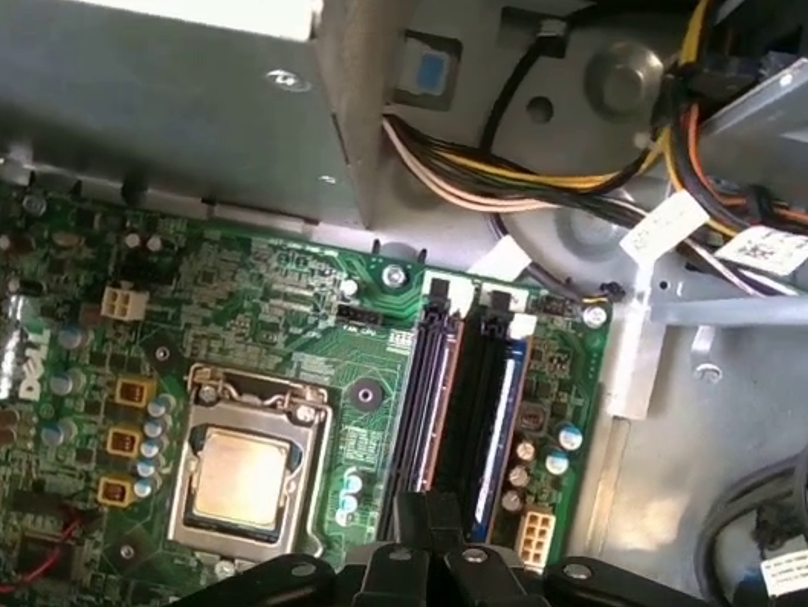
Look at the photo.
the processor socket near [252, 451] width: 5.0 centimetres
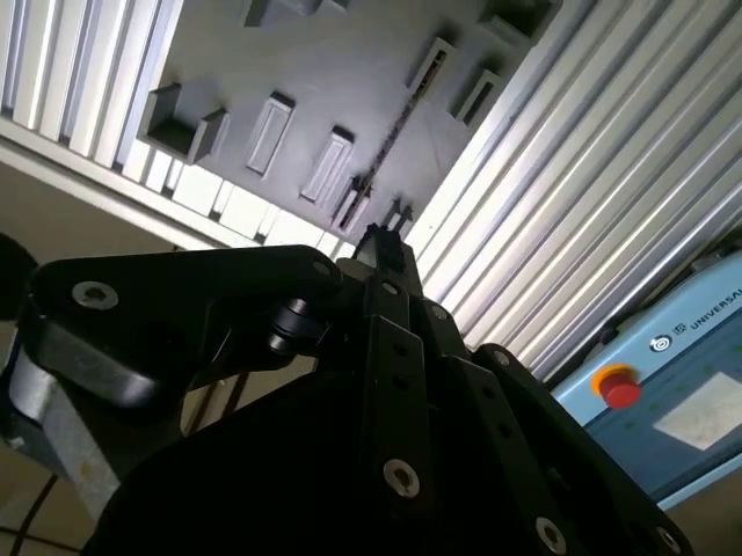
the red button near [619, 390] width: 2.7 centimetres
